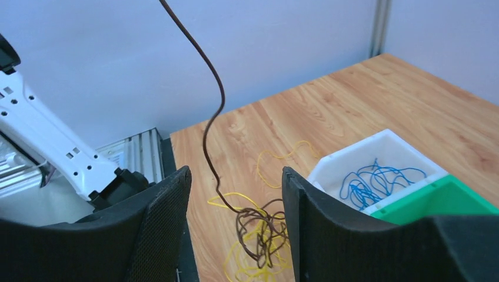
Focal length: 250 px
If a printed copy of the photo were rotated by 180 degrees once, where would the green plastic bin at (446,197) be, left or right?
left
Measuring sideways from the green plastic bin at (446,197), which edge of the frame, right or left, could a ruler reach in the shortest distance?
right
